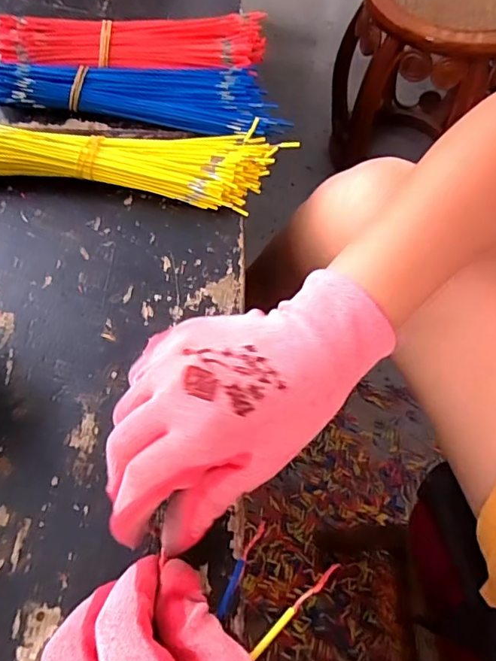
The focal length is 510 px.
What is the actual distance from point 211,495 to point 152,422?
0.04 m

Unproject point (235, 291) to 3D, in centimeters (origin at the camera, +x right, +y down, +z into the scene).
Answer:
(-1.0, -2.9, 36.1)

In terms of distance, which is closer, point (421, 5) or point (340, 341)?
point (340, 341)

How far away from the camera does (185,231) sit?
15.21 inches

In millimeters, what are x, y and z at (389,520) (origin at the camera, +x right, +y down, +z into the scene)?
(215, 289, 838)

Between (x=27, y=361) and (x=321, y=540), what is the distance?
62.1 cm

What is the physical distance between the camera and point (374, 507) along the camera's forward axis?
849 millimetres

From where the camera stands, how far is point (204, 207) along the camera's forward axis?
1.301 ft

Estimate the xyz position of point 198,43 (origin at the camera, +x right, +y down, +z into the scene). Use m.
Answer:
(-0.048, -0.272, 0.464)

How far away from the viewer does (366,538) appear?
0.76 meters

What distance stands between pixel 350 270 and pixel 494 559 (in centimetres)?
27.4

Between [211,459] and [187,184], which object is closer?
[211,459]

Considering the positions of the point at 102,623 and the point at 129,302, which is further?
the point at 129,302

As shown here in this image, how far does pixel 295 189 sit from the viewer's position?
3.851 ft

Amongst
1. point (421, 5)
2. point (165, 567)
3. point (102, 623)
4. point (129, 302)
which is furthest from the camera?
point (421, 5)

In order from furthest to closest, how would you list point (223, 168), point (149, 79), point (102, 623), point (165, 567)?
point (149, 79) → point (223, 168) → point (165, 567) → point (102, 623)

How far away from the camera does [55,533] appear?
283mm

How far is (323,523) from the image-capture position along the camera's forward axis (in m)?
0.83

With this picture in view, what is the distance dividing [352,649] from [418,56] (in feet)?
3.06

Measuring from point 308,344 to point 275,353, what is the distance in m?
0.02

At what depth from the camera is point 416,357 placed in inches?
15.70

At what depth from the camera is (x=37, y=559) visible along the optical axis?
0.28 metres

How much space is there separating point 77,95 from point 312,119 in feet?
3.20
